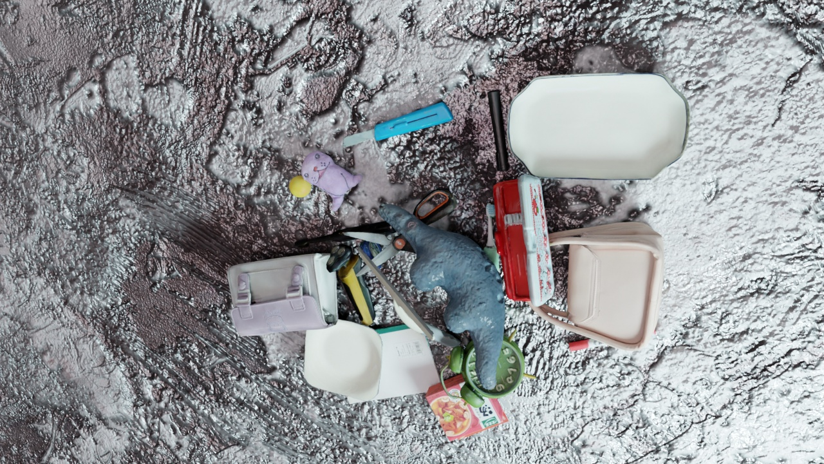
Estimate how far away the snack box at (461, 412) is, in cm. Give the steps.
Opposite edges: (441, 426), (497, 399)
Real size parallel to the image plane ≈ 11.9 cm
Size in the image = √((497 − 441)² + (426 − 399)²) = 62 px
Focal length ≈ 590 px
Distance = focal length × real size ÷ size in the image = 590 × 11.9 ÷ 62 = 113.2 cm
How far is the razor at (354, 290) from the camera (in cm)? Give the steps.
Opposite edges: (332, 248), (374, 316)
Real size parallel to the image plane ≈ 15.2 cm
Size in the image = √((374 − 332)² + (316 − 248)²) = 80 px
Distance = focal length × real size ÷ size in the image = 590 × 15.2 ÷ 80 = 112.1 cm
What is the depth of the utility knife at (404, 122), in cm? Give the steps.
Opposite edges: (343, 145), (450, 110)
Real size parallel to the image plane ≈ 19.5 cm
Size in the image = √((450 − 343)² + (145 − 110)²) = 113 px
Distance = focal length × real size ÷ size in the image = 590 × 19.5 ÷ 113 = 101.8 cm
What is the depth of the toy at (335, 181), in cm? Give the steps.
Opposite edges: (304, 158), (348, 192)
Real size parallel to the image plane ≈ 10.0 cm
Size in the image = √((348 − 304)² + (192 − 158)²) = 56 px
Distance = focal length × real size ÷ size in the image = 590 × 10.0 ÷ 56 = 105.4 cm
